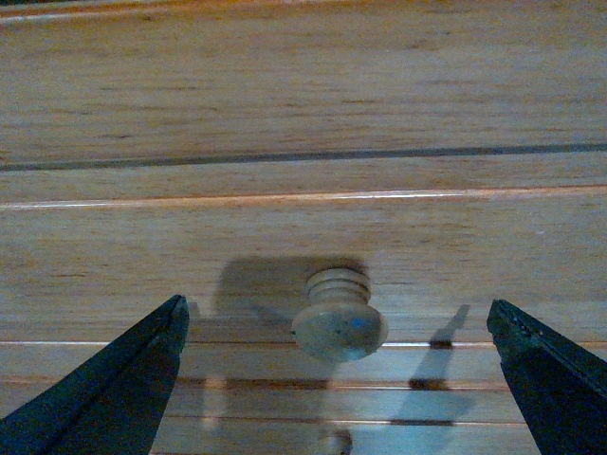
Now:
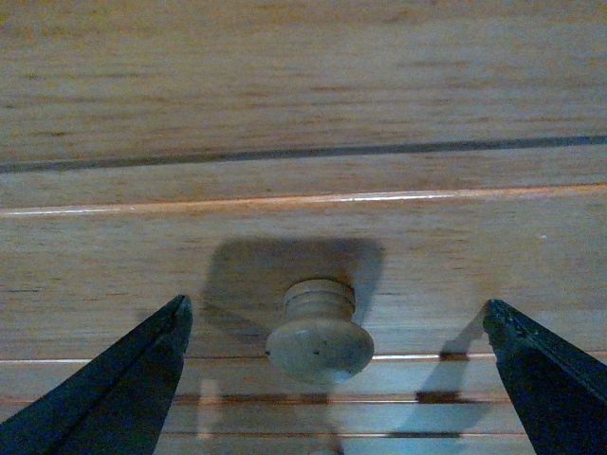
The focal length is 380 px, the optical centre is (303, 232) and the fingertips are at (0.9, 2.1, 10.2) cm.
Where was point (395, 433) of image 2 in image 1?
[394, 420]
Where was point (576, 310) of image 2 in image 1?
[570, 301]
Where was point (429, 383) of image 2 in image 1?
[420, 370]
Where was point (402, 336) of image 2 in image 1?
[411, 323]
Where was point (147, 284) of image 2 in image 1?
[175, 275]
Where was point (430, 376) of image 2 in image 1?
[420, 364]
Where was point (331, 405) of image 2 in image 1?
[334, 390]
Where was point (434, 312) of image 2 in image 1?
[441, 301]
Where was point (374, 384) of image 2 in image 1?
[373, 370]
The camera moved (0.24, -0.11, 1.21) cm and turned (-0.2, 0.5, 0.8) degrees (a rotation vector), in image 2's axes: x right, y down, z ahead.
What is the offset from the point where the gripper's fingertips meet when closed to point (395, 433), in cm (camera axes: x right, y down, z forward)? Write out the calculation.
Match in image 1: (394, 420)
Lens distortion: small
Corrected for the turn = (394, 420) rotated by (0.2, -0.5, -0.8) degrees = (393, 417)
Parallax in y = 417 - 433 = -16 px
Pixels from centre = 417 - 232 = 185 px
Depth = (focal length * move down - pixels from centre * move ahead) / parallax = (380 * (-0.11) - 185 * 1.21) / (-16) = (-41.8 - 223.85) / (-16) = -265.65 / (-16) = 16.6 cm
Right of the camera = (x - centre x) * depth / focal length = (395 - 303) * 16.6 / 380 = 4.0 cm
Down from the camera = (y - centre y) * depth / focal length = (433 - 232) * 16.6 / 380 = 8.8 cm
From the fingertips = (right, down, depth) - fingertips = (4.0, 8.8, 16.6) - (0.9, 2.1, 10.2) = (3.1, 6.7, 6.4) cm
If I closed now, would that point be between the fingertips? no
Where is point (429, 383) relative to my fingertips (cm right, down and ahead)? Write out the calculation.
Match in image 1: (420, 370)
Lens distortion: small
Corrected for the turn = (420, 370) rotated by (0.2, -0.5, -0.8) degrees = (418, 367)
Parallax in y = 367 - 383 = -16 px
Pixels from centre = 367 - 232 = 135 px
Depth = (focal length * move down - pixels from centre * move ahead) / parallax = (380 * (-0.11) - 135 * 1.21) / (-16) = (-41.8 - 163.35) / (-16) = -205.15 / (-16) = 12.8 cm
Right of the camera = (x - centre x) * depth / focal length = (429 - 303) * 12.8 / 380 = 4.2 cm
Down from the camera = (y - centre y) * depth / focal length = (383 - 232) * 12.8 / 380 = 5.1 cm
From the fingertips = (right, down, depth) - fingertips = (4.2, 5.1, 12.8) - (0.9, 2.1, 10.2) = (3.3, 3.0, 2.6) cm
If I closed now, would that point be between the fingertips? no
